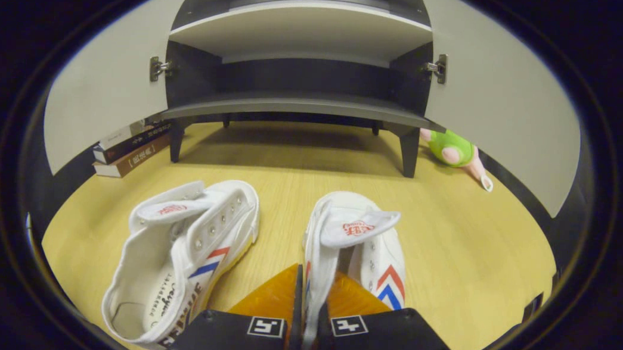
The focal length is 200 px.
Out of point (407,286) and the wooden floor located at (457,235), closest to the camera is point (407,286).
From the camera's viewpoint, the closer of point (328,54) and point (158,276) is point (158,276).
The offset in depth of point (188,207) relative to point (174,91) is -0.159 m.
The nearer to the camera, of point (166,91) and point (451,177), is point (166,91).
